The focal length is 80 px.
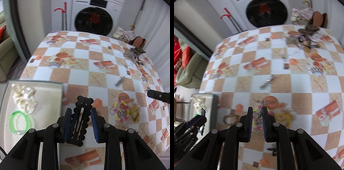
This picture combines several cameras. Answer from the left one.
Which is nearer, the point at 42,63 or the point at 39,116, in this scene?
the point at 39,116

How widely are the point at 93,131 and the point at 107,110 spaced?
79mm

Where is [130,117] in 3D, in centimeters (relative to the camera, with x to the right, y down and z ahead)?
(15.8, 11.0, 23.1)

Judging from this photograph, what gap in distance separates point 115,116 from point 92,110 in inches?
6.32

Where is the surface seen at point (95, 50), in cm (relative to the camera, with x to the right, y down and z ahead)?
(4.9, -16.6, 36.4)

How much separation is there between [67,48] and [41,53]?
12.7 cm

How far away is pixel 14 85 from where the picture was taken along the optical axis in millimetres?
162

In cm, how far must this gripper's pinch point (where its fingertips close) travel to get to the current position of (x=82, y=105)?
1.1

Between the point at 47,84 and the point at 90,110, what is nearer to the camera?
the point at 90,110

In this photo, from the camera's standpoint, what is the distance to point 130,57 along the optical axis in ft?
1.250

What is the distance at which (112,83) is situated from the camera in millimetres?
285

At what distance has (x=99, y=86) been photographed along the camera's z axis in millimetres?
271

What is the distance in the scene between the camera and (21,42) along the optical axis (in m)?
0.615

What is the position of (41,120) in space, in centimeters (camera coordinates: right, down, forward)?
(-11.9, 9.7, 18.3)

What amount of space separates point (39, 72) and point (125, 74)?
354 millimetres

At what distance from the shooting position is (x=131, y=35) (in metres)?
0.732

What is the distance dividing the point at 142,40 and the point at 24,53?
138.5cm

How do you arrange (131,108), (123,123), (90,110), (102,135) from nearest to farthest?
(102,135), (90,110), (123,123), (131,108)

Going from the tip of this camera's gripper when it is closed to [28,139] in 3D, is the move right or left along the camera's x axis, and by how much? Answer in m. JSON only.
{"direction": "left", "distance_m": 0.044}

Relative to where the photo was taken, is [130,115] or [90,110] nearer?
[90,110]

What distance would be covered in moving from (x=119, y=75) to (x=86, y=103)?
247mm

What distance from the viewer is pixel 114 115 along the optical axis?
22.8cm

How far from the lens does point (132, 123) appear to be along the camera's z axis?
0.725ft

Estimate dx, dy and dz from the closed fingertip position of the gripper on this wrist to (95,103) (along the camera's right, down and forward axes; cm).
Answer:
(3.9, 1.4, 11.2)

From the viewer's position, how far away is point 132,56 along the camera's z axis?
0.370 meters

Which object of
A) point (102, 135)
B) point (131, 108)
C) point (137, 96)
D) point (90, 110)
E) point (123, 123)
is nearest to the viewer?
point (102, 135)

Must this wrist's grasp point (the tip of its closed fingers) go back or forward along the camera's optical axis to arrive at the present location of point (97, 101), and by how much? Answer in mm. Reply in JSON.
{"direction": "forward", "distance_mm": 116}
